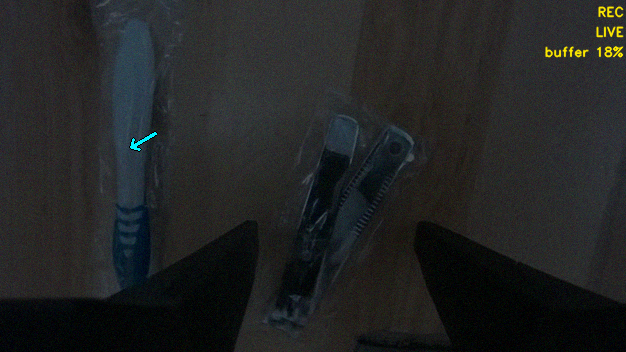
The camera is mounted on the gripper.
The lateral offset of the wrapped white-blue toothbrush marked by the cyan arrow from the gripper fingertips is 0.071 m left.
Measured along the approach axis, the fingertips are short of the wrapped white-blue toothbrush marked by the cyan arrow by 0.006 m.
